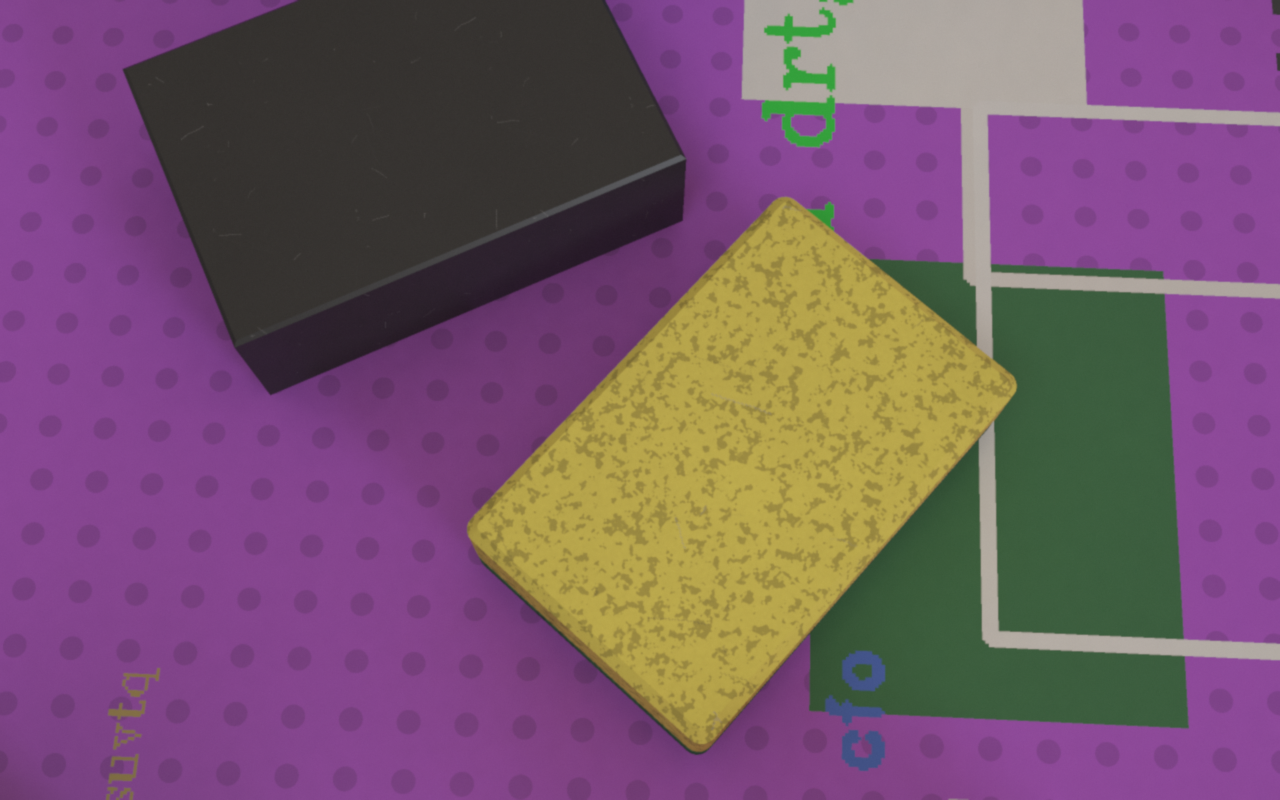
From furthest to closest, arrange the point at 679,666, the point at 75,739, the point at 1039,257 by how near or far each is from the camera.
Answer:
the point at 1039,257, the point at 75,739, the point at 679,666

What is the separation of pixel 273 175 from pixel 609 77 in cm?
6.5

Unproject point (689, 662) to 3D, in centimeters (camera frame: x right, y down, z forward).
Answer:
(0.8, 4.4, 26.8)

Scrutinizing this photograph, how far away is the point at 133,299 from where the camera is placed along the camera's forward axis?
1.032ft

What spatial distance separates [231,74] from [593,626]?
0.123 meters

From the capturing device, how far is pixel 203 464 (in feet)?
0.999

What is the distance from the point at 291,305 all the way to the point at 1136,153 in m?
0.172

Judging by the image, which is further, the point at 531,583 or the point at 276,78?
the point at 276,78

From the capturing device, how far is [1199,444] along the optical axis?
305 mm

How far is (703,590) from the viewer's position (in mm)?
271

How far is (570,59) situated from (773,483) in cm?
8.9

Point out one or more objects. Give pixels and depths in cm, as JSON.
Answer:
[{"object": "box", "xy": [401, 164], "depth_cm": 29.0}]

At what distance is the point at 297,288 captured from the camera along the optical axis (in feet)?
0.928

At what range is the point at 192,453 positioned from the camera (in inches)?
12.01

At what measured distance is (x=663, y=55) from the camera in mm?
330

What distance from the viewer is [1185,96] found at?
12.88 inches

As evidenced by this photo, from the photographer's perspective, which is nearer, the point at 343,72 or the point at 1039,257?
the point at 343,72

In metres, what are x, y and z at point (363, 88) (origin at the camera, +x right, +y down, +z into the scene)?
(-0.051, -0.058, 0.295)
